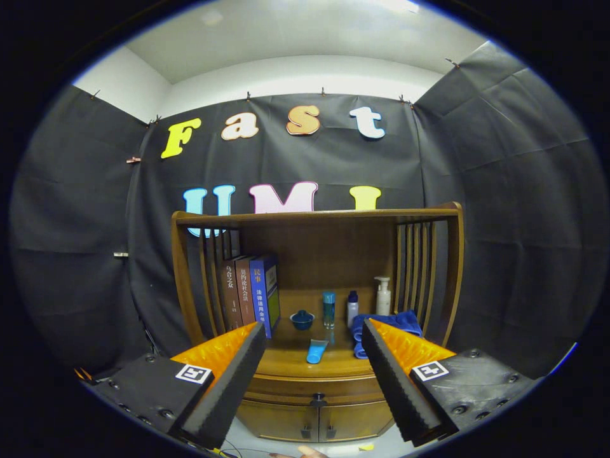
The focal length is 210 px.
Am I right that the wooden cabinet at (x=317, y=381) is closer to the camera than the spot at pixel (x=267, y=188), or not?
yep

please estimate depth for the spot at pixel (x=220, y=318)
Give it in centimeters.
47.6 cm

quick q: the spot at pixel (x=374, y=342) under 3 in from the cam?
nope

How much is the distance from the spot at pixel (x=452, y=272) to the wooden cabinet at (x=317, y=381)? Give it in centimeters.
37.2 cm

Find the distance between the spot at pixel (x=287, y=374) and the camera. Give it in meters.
0.336 m

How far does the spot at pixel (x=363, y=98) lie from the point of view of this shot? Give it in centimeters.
120.7 cm

